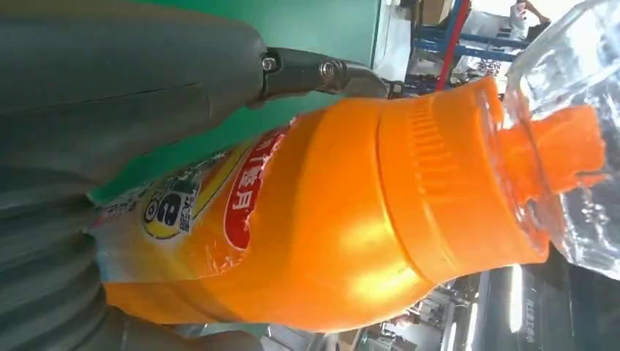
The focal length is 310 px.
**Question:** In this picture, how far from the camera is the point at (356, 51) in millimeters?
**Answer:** 701 mm

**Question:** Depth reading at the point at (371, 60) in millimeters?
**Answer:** 808 mm

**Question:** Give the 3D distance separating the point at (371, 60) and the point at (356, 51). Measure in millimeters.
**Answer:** 122 mm

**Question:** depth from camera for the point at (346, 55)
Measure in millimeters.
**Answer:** 658 mm

